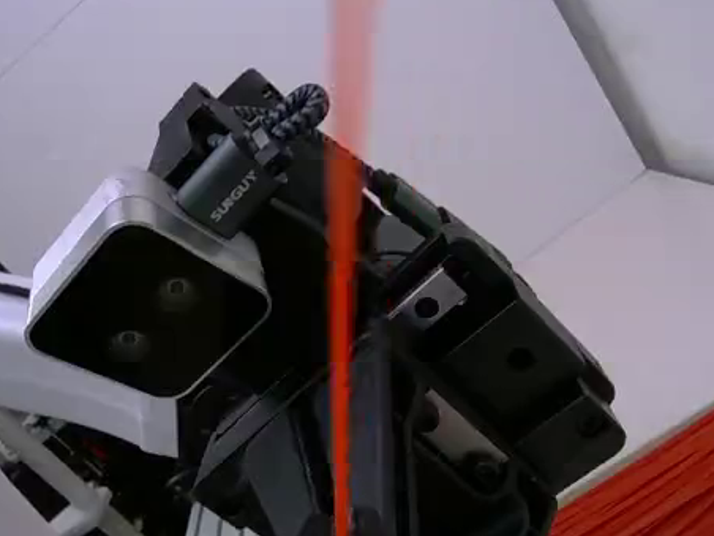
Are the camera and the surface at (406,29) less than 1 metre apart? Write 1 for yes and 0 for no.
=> 1
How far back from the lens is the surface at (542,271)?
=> Roughly 0.834 metres.
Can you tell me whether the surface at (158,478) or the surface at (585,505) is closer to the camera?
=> The surface at (585,505).
